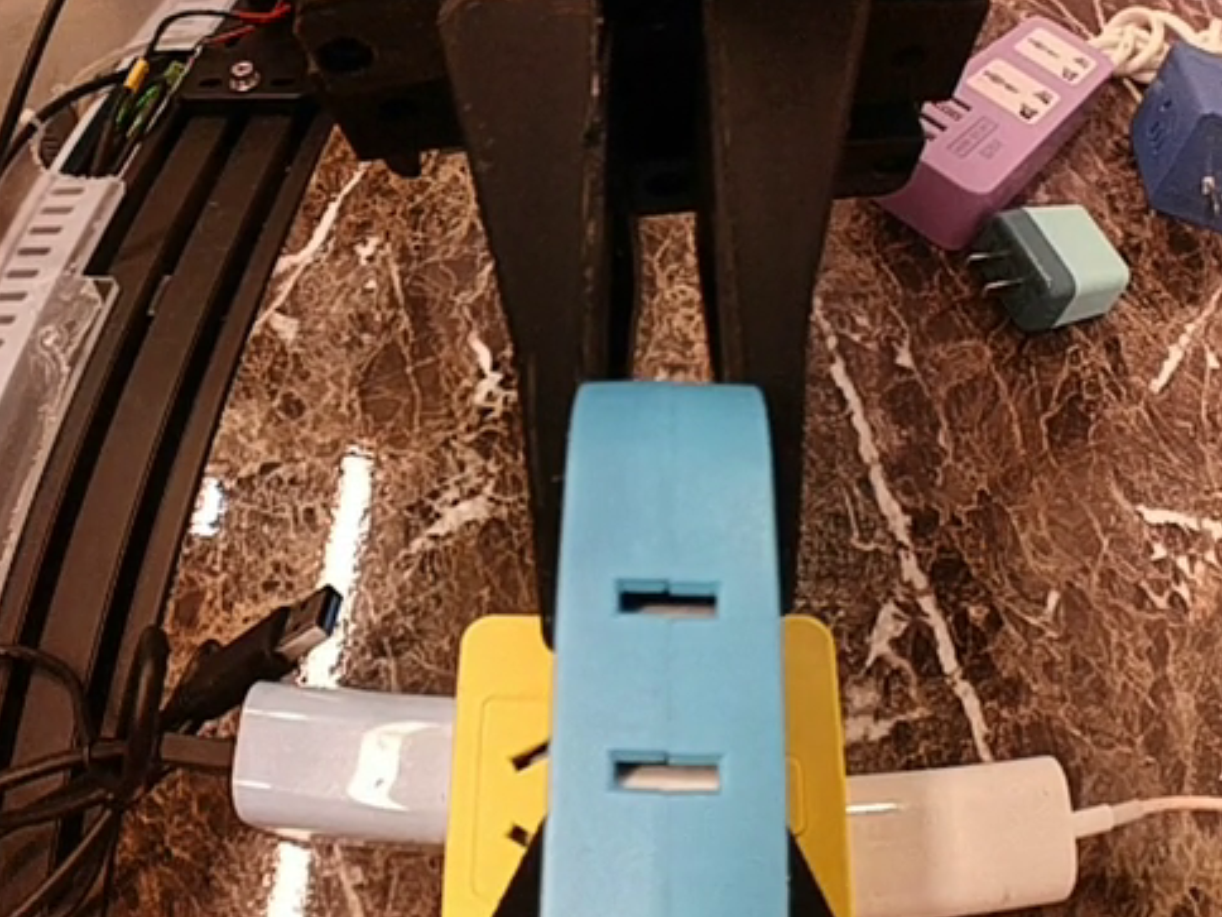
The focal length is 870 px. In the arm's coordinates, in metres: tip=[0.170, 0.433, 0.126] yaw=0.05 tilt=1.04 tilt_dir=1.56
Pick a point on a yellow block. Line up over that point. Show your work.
Yellow block: at (508, 668)
Where the gripper would land: (664, 843)
Gap right in the picture ~ -0.022 m
Gap up in the picture ~ 0.028 m
Picture right, in the arm's axes = (cos(yaw), sin(yaw)) = (cos(0.05), sin(0.05)) = (0.999, 0.050)
Picture up, in the arm's axes = (-sin(yaw), cos(yaw)) = (-0.050, 0.999)
Move = gap right * picture right + gap up * picture up = -0.022 * (0.999, 0.050) + 0.028 * (-0.050, 0.999) = (-0.023, 0.027) m
New position = tip + move = (0.170, 0.433) + (-0.023, 0.027) = (0.147, 0.460) m
Distance to move = sqrt((-0.023)**2 + 0.027**2) = 0.035 m
Lined up already (within 0.02 m)? 0.035 >= 0.02, so no
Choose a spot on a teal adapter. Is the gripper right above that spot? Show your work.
Teal adapter: at (1046, 261)
Where the gripper would land: (664, 843)
Gap right in the picture ~ 0.143 m
Gap up in the picture ~ 0.187 m
Picture right, in the arm's axes = (cos(yaw), sin(yaw)) = (cos(0.05), sin(0.05)) = (0.999, 0.050)
Picture up, in the arm's axes = (-sin(yaw), cos(yaw)) = (-0.050, 0.999)
Move = gap right * picture right + gap up * picture up = 0.143 * (0.999, 0.050) + 0.187 * (-0.050, 0.999) = (0.134, 0.194) m
New position = tip + move = (0.170, 0.433) + (0.134, 0.194) = (0.304, 0.627) m
Distance to move = sqrt(0.134**2 + 0.194**2) = 0.236 m
Lined up (within 0.02 m)? 0.236 >= 0.02, so no
